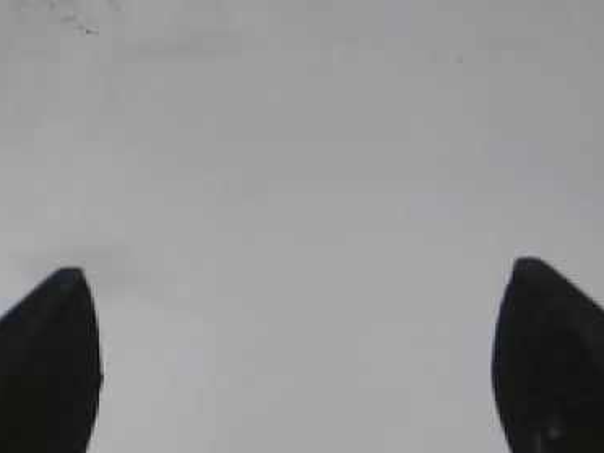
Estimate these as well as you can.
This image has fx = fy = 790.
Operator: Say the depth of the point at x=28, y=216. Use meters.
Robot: 0.394m.
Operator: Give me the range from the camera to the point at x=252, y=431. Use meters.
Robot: 0.341m.
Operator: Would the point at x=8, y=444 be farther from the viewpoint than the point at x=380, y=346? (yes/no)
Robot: No.
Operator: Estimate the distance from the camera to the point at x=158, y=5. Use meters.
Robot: 0.480m.
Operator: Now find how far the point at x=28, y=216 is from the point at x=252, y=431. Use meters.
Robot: 0.154m.
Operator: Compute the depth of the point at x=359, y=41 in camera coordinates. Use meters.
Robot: 0.471m.
